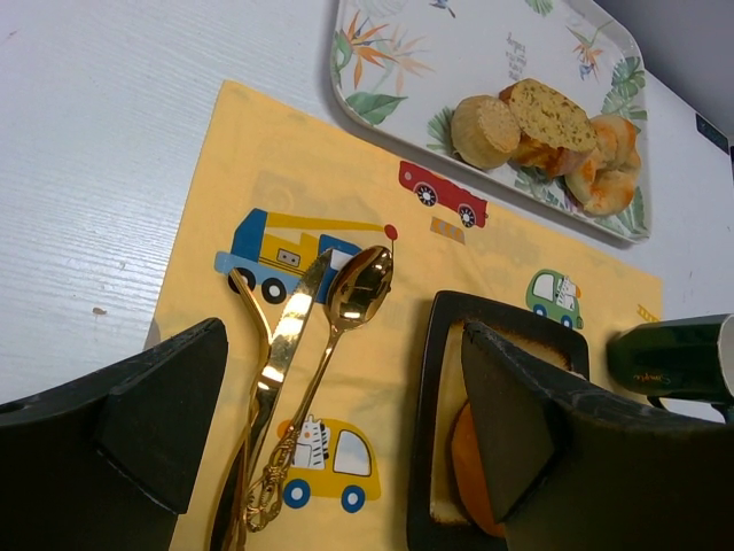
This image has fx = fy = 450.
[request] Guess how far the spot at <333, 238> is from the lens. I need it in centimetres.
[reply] 34.2 centimetres
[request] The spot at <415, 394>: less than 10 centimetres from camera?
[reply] No
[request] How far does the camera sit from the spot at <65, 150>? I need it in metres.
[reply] 0.264 metres
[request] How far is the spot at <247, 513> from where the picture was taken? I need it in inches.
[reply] 10.9 inches
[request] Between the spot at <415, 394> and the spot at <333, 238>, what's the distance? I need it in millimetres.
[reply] 138 millimetres
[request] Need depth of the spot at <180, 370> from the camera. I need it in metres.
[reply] 0.112 metres
